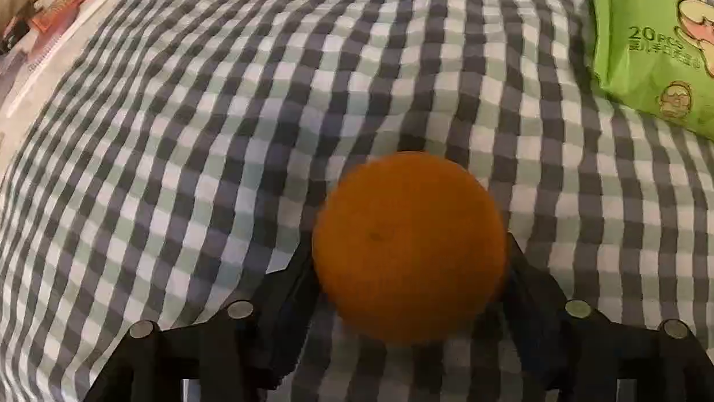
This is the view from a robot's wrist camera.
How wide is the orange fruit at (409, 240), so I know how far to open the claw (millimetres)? about 50 mm
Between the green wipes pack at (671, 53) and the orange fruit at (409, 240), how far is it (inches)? about 5.5 in
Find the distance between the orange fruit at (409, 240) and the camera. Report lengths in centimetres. about 8.3 cm
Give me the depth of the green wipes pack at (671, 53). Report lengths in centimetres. about 12.1 cm
